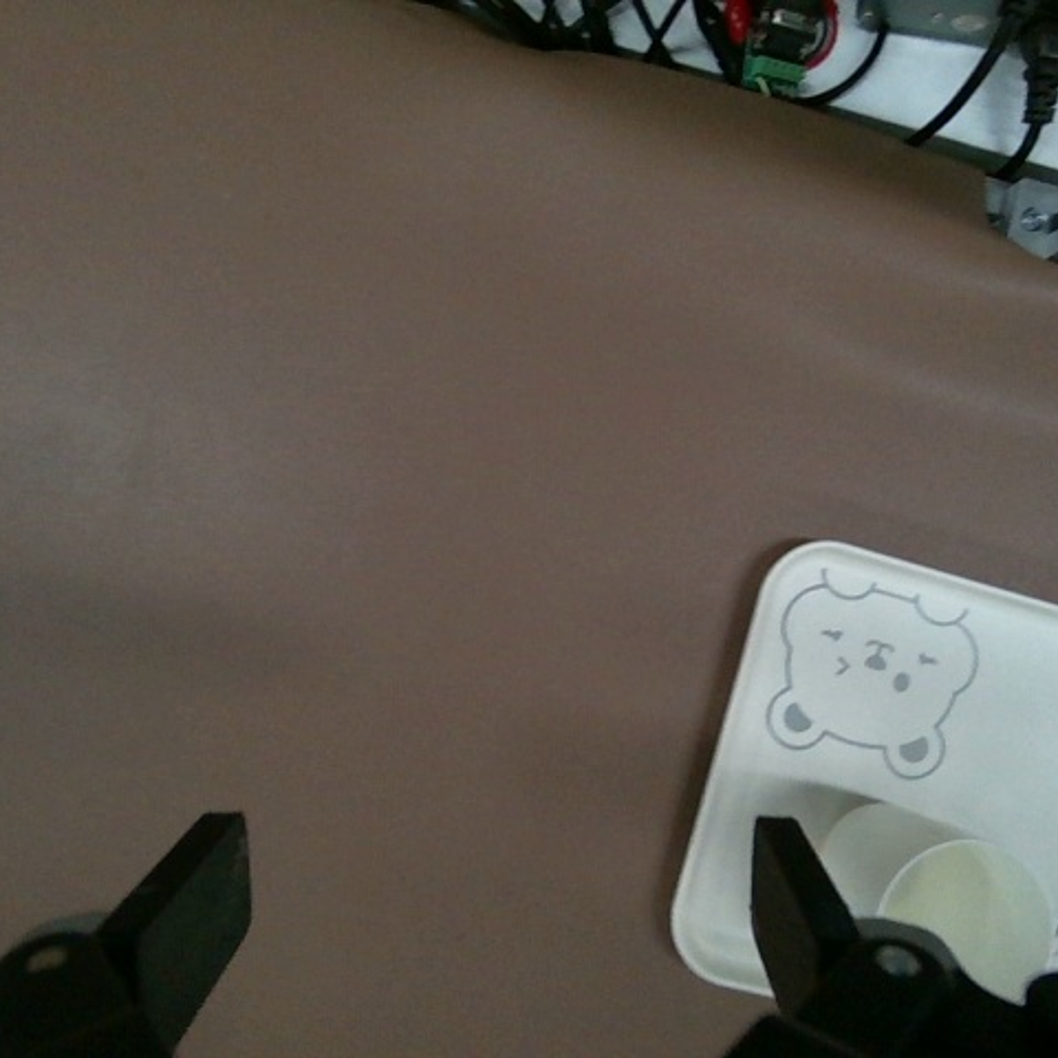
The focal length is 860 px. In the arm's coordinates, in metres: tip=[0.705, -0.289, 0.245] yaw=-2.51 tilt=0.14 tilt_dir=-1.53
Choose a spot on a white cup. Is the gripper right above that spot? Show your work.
White cup: at (931, 893)
Spot straight below the gripper: (493, 683)
Error right in the image ~ 0.199 m
Error up in the image ~ -0.099 m
Image right, in the arm's axes = (cos(yaw), sin(yaw)) = (cos(-2.51), sin(-2.51)) = (-0.807, -0.590)
Image up, in the arm's axes = (-sin(yaw), cos(yaw)) = (0.590, -0.807)
Move = error right * image right + error up * image up = 0.199 * (-0.807, -0.590) + (-0.099) * (0.590, -0.807) = (-0.219, -0.038) m
Goal = tip + move = (0.705, -0.289) + (-0.219, -0.038) = (0.486, -0.327) m
Distance to move = sqrt((-0.219)**2 + (-0.038)**2) = 0.222 m
Lined up (within 0.02 m)? 0.222 >= 0.02, so no
